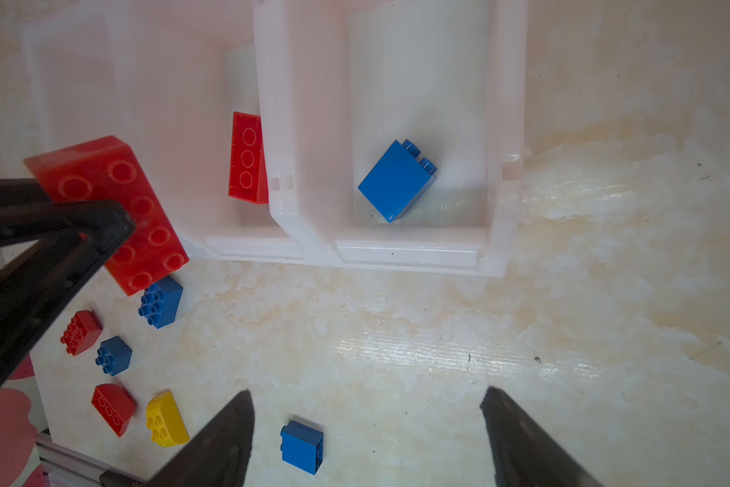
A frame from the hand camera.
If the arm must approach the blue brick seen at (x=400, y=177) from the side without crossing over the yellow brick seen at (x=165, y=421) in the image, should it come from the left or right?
Right
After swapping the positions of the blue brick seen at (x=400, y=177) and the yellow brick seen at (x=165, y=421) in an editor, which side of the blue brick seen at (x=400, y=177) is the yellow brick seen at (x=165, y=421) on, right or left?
Right
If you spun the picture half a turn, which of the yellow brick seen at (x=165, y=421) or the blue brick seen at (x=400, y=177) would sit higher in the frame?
The yellow brick
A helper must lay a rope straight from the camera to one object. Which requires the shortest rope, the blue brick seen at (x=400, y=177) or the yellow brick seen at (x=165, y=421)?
The blue brick
